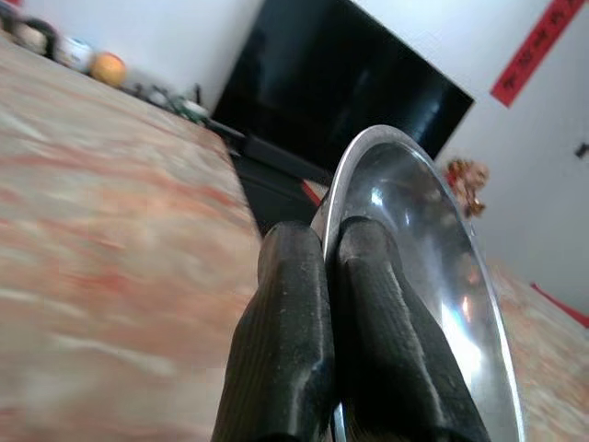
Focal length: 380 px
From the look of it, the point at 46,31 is 1.159 m from the camera.
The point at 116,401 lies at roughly 0.203 m from the camera.
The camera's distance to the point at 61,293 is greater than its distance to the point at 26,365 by 0.052 m.
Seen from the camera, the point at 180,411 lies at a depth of 0.218 m.
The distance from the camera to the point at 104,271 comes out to 0.286 m.
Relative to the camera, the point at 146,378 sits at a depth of 0.224 m.
